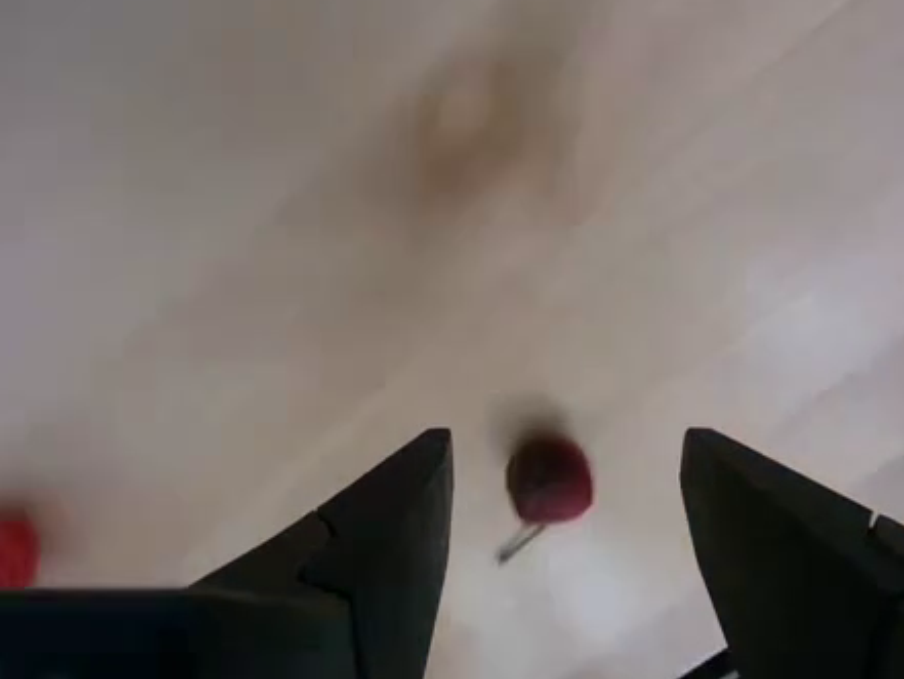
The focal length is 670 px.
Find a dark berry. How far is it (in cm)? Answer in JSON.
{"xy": [548, 478], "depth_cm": 17.4}
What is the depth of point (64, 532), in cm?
16.1
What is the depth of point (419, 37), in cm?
12.7
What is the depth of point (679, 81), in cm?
14.5
